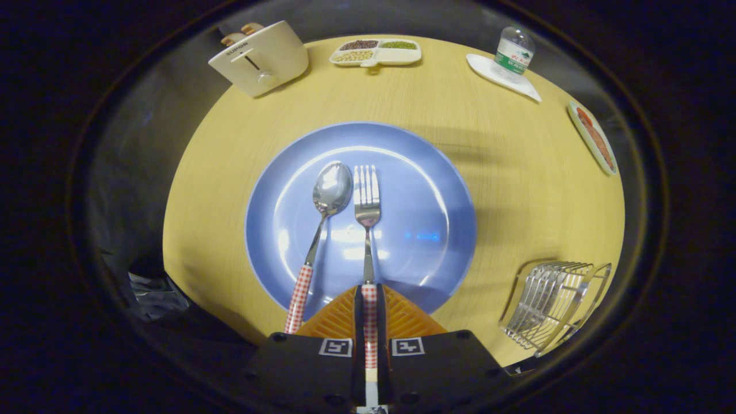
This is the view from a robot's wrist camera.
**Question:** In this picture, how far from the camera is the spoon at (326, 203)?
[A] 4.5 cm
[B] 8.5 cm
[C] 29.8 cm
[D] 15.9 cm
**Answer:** [D]

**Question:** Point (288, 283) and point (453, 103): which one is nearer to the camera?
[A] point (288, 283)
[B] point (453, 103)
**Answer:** [A]

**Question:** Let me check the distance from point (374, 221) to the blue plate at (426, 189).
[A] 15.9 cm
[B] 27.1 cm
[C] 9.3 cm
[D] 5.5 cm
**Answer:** [D]

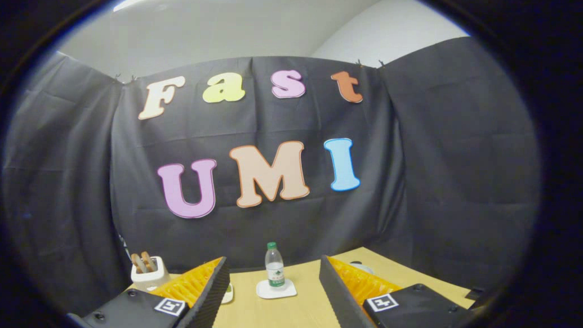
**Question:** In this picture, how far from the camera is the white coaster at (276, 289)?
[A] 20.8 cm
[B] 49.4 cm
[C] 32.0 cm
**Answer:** [B]

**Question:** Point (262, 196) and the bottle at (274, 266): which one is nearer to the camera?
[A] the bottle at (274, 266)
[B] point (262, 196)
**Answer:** [A]

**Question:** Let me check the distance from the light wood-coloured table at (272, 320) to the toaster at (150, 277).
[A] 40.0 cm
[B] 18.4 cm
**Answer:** [A]

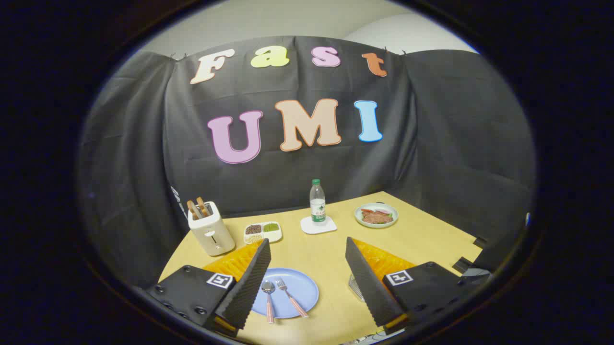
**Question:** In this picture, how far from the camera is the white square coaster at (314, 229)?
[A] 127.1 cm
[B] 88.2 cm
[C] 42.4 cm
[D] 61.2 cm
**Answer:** [D]

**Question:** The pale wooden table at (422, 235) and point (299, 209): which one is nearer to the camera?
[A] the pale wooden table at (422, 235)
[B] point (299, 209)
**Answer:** [A]

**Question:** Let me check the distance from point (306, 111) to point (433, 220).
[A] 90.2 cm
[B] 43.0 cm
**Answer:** [A]

